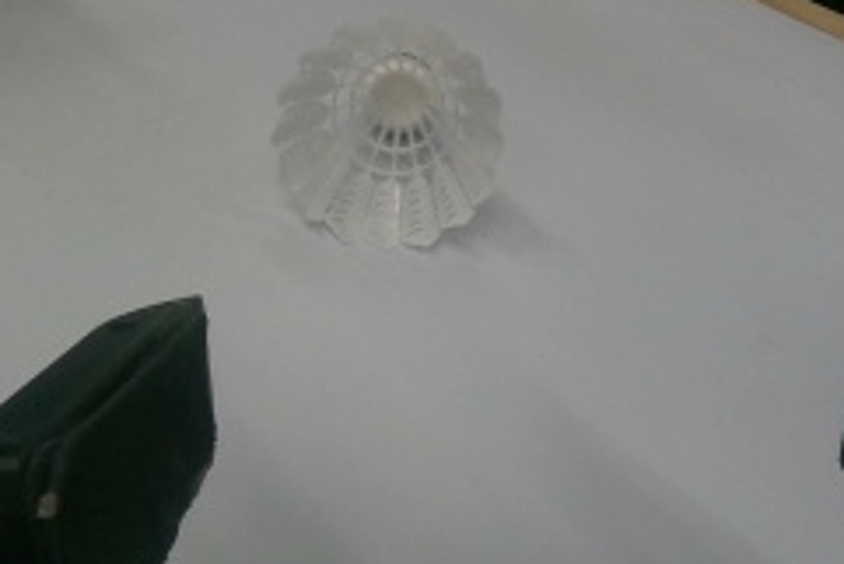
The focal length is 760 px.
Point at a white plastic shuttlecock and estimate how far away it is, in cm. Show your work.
Position in the image: (404, 78)
Edges: (274, 134), (499, 134)
Size in pixels = 499 − 274 = 225 px
Physical size ≈ 6.2 cm
Distance = focal length × physical size / size in pixels = 760 × 6.2 / 225 = 20.9 cm
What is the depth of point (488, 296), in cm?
21.5
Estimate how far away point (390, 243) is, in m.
0.222
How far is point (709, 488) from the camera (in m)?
0.179
